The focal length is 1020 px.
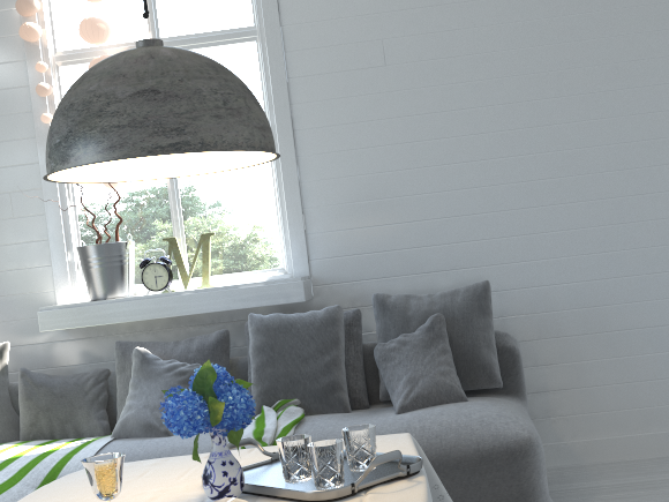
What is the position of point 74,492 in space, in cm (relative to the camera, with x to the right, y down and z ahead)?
(-76, 71, 302)

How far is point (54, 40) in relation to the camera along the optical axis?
606 cm

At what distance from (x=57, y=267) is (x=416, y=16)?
98.6 inches

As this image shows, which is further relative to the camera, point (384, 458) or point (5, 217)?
point (5, 217)

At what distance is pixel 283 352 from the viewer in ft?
17.1

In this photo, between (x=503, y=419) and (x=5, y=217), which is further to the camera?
(x=5, y=217)

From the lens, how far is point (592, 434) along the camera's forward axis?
5.65 metres

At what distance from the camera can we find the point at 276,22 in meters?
5.83

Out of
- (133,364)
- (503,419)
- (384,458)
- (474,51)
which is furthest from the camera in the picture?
(474,51)

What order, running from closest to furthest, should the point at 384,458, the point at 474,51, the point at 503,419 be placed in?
1. the point at 384,458
2. the point at 503,419
3. the point at 474,51

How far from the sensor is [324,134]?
19.1 feet

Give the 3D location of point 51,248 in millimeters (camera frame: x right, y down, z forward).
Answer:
(-1625, -11, 5995)

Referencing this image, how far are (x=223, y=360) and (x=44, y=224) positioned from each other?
143 centimetres

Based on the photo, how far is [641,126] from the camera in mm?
5611

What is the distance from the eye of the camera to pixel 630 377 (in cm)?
563

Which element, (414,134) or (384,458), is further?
(414,134)

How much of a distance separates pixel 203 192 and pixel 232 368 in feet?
3.63

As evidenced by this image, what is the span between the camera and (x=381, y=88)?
578 centimetres

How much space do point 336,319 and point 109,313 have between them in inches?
51.4

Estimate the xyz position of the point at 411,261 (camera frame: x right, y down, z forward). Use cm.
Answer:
(43, 6, 577)

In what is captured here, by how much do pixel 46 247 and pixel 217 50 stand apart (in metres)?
1.50

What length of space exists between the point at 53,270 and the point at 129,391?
3.62 feet

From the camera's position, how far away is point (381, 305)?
5370mm
